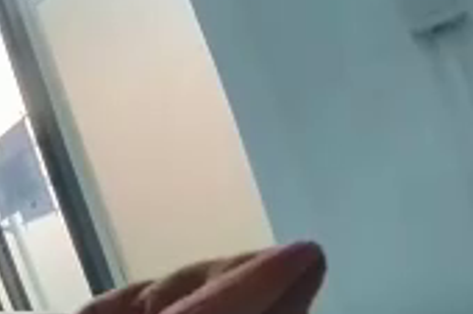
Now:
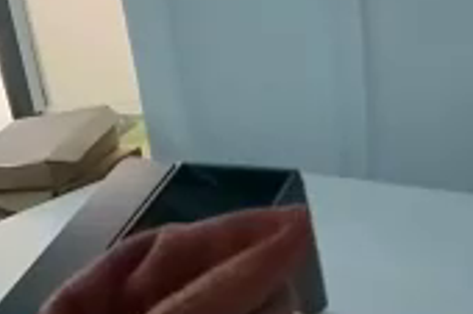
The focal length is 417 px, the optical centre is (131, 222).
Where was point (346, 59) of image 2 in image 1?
out of view
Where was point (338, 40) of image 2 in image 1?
out of view
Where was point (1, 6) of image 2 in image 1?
[73, 195]
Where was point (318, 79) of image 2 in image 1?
[469, 267]
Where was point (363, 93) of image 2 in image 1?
out of view
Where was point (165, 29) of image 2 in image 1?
[317, 236]
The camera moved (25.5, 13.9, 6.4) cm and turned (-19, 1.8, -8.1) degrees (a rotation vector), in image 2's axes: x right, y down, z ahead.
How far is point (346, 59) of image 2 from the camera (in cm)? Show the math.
Same point in image 1: out of view, so can't triangulate
Depth by eye ≈ 45.1 cm
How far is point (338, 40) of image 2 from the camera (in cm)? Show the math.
Same point in image 1: out of view, so can't triangulate
Depth by eye ≈ 44.8 cm
